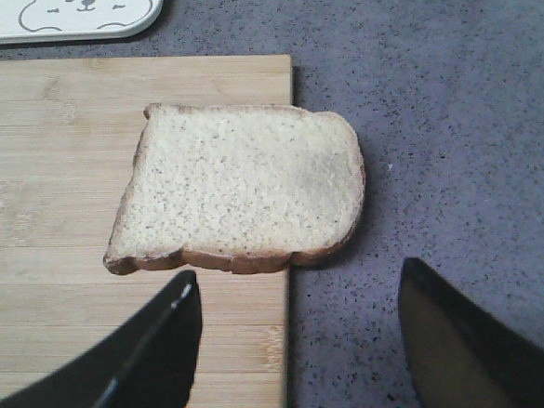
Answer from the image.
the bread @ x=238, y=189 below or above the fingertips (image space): above
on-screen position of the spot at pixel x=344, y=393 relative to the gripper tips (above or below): below
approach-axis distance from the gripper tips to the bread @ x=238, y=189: 5.7 inches
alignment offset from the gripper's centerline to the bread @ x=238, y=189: left by 1.4 inches, down by 1.2 inches
